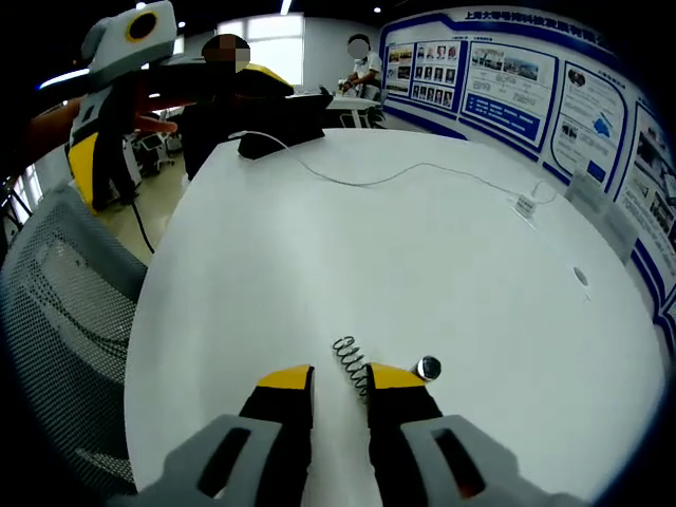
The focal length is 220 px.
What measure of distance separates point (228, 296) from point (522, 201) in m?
0.468

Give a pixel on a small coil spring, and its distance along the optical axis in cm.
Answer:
(351, 361), 13.4 cm

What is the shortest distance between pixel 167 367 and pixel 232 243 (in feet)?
0.466

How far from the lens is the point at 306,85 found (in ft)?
10.576

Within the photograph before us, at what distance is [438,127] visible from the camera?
2.446 metres

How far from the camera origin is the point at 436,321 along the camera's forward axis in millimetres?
163

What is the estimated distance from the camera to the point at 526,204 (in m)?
0.291

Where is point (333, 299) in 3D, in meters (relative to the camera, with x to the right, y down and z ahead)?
(-0.007, 0.030, 0.175)

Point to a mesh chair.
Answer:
[62, 317]

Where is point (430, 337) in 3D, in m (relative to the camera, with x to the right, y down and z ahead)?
(0.067, 0.057, 0.153)

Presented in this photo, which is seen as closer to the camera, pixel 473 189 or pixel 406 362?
pixel 406 362

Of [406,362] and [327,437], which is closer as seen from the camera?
[327,437]

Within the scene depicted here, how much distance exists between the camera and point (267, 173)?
0.343 m

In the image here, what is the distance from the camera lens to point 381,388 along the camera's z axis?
0.244 feet

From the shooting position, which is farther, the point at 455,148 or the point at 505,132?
the point at 505,132

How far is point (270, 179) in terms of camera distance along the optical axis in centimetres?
32.8

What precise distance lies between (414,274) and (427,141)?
599 millimetres

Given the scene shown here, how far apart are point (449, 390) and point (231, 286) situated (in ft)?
0.627

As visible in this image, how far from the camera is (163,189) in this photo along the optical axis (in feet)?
6.720

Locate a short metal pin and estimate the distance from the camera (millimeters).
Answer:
[428,368], 82 millimeters
